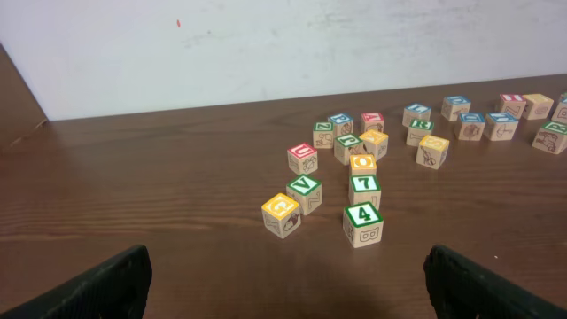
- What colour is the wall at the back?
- The wall is a pale, whitish grey.
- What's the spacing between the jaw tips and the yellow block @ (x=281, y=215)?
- 199 millimeters
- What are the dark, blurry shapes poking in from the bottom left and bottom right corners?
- The gripper's fingers
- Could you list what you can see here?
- There are many small lettered and numbered cubes on a dark brown wooden surface, a pale wall behind, and two black gripper fingers at the lower edges.
